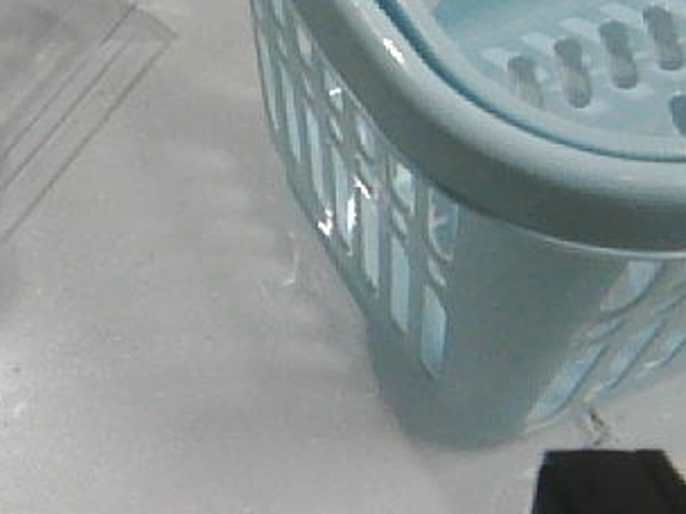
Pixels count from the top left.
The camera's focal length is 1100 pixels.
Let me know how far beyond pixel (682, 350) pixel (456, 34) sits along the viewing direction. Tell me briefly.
98mm farther.
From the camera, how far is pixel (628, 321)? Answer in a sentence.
The depth is 300mm.
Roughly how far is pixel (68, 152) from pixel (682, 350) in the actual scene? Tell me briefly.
240mm or so.
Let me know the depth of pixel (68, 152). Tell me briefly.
Approximately 438mm.
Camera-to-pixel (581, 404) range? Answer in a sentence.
It's roughly 367mm from the lens.
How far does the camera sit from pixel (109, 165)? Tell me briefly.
Roughly 434mm.
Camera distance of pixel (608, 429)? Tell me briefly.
378mm.
